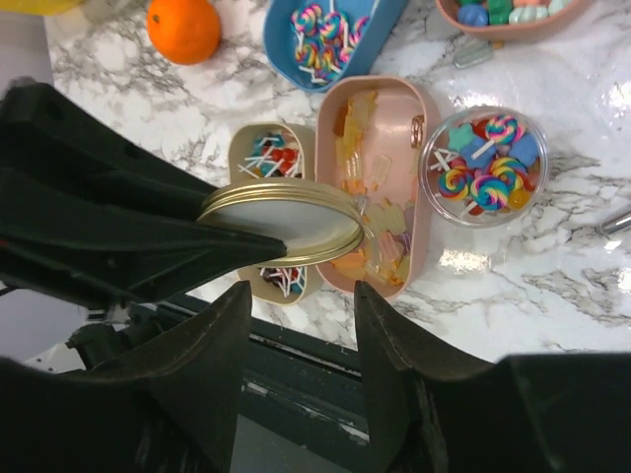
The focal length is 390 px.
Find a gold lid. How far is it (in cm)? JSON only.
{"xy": [314, 217], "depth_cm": 17.8}
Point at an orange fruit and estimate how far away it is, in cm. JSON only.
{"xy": [182, 27], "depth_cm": 39.3}
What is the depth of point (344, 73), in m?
0.320
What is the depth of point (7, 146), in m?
0.143
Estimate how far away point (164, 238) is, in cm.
16.7
